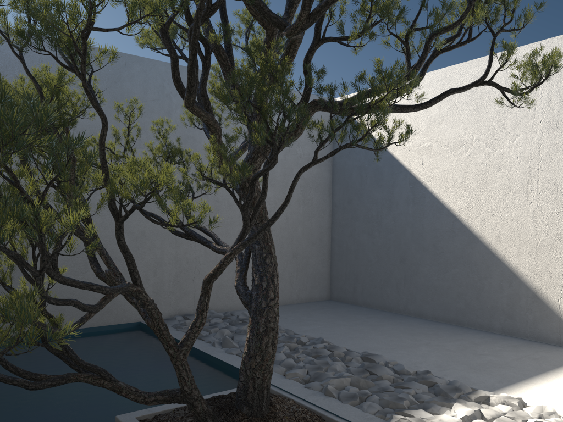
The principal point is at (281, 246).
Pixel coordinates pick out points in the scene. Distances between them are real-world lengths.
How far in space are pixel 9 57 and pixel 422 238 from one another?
14.6 ft

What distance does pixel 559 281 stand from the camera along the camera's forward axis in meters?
4.33

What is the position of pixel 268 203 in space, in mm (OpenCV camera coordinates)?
(-161, -538, 6052)

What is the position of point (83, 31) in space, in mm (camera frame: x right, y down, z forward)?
(-537, -583, 1317)

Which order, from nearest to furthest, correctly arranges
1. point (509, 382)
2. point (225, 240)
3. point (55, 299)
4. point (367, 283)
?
point (55, 299)
point (509, 382)
point (225, 240)
point (367, 283)

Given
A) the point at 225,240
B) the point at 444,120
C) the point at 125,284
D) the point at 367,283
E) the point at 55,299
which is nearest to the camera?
the point at 55,299

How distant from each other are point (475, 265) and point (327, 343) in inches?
74.4

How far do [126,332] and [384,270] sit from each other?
121 inches

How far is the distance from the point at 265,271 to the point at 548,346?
315cm

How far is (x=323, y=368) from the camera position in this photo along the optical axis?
3.46m

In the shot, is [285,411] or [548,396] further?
[548,396]

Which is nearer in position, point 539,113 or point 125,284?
point 125,284

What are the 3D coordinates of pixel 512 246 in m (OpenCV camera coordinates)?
(2.22, 0.01, 4.67)

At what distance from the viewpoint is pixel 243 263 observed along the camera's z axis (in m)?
2.56

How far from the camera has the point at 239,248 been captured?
1.98 metres

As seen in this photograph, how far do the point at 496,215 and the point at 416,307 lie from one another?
140 centimetres

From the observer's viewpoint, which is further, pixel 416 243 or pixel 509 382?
pixel 416 243

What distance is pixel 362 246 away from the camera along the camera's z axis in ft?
20.5

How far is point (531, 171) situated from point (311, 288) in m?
3.07

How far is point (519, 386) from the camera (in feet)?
10.7

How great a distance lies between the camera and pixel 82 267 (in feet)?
15.6

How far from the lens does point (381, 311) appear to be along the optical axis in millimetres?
5930

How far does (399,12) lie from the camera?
181 cm
